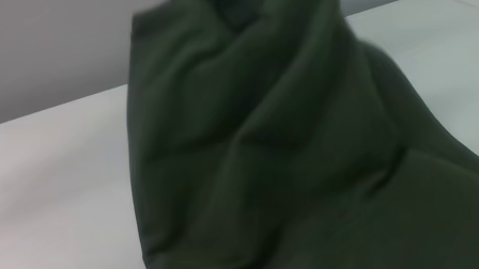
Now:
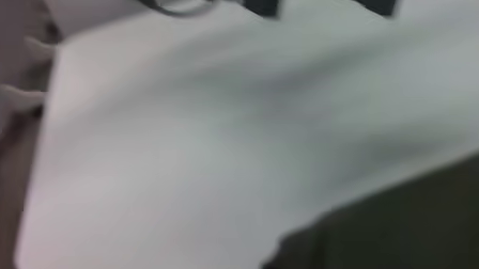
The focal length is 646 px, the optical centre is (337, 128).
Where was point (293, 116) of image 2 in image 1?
hidden
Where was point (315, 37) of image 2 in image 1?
hidden
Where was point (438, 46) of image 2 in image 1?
hidden
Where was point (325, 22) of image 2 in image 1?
hidden
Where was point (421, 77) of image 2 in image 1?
hidden
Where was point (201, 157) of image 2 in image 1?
[100, 246]
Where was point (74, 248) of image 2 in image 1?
out of view
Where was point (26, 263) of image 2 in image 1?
out of view
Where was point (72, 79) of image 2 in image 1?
out of view
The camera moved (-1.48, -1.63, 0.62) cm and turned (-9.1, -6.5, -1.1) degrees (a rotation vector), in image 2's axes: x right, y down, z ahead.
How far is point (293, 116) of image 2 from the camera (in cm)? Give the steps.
In image 1: hidden, so can't triangulate
Depth ≈ 51.9 cm
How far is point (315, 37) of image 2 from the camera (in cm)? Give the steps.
In image 1: hidden, so can't triangulate
Depth ≈ 63.2 cm
